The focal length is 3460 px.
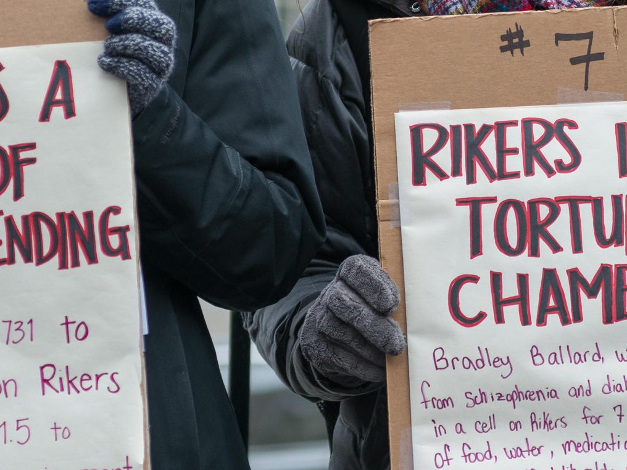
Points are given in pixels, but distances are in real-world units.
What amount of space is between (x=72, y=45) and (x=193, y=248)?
301 mm

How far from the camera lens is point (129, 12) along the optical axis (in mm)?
4167

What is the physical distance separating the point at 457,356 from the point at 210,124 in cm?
51

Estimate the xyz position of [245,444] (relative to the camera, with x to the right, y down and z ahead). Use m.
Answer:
(-0.10, 0.31, 5.06)

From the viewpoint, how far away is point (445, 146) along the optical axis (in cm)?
432

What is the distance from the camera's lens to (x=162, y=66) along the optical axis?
4178mm

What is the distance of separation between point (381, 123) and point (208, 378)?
44 centimetres

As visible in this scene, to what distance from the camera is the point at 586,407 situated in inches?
168

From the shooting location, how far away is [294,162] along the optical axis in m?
4.53

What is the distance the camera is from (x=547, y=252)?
4301 millimetres

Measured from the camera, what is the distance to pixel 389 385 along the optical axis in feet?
14.0

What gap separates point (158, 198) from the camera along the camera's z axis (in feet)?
14.1

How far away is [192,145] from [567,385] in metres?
0.55

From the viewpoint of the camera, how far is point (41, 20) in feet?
14.0

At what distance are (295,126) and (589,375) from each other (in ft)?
1.87

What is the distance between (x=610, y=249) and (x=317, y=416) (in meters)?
10.5

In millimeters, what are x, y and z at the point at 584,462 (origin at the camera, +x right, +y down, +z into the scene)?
(333, 280, 4257)

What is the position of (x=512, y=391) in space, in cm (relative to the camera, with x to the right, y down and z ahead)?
(25, 19, 427)
